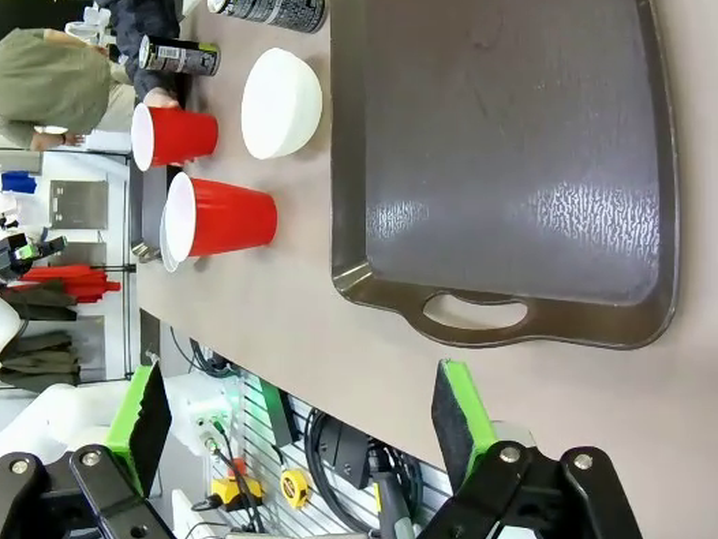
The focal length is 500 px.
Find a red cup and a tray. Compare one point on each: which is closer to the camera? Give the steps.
Red cup: at (167, 134), depth ≈ 67.9 cm
Tray: at (503, 137), depth ≈ 30.3 cm
Compare the depths: 30.3 < 67.9
Closer: tray
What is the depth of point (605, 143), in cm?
23.9
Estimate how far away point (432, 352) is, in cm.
36.4
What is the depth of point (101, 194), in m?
3.99
